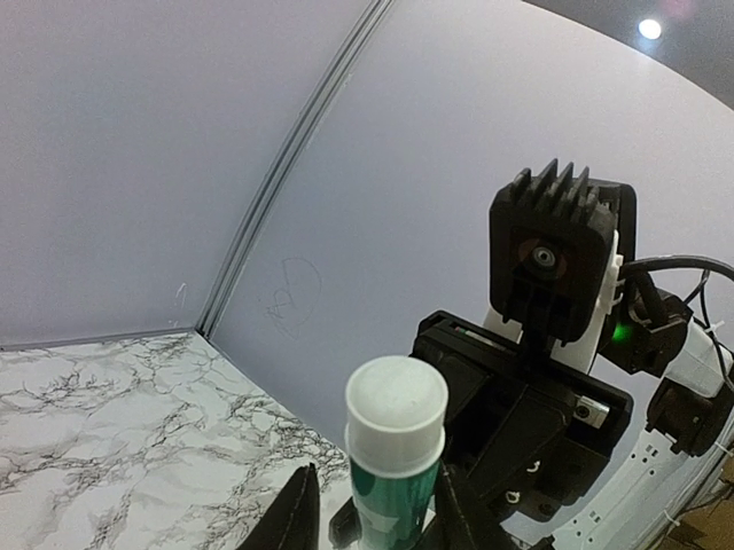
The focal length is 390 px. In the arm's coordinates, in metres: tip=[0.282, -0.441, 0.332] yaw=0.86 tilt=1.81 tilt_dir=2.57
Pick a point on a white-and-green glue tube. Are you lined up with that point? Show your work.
White-and-green glue tube: pixel (396, 394)
Spot straight below the gripper: below the image
Gap right in the image ≈ -0.015 m
Gap up in the image ≈ -0.019 m, ignoring height (the point only appears above the landing spot because of the viewpoint)
Image right, in the arm's axes = (cos(yaw), sin(yaw)) = (cos(0.86), sin(0.86)) = (0.652, 0.758)
Image up, in the arm's axes = (-sin(yaw), cos(yaw)) = (-0.758, 0.652)
Move = gap right × image right + gap up × image up = -0.015 × (0.652, 0.758) + (-0.019) × (-0.758, 0.652) = (0.005, -0.024) m
Target = tip + move = (0.282, -0.441) + (0.005, -0.024) = (0.287, -0.465) m
Distance to move = √(0.005² + (-0.024)²) = 0.025 m
Lined up (within 0.02 m)? 0.025 ≥ 0.02, so no
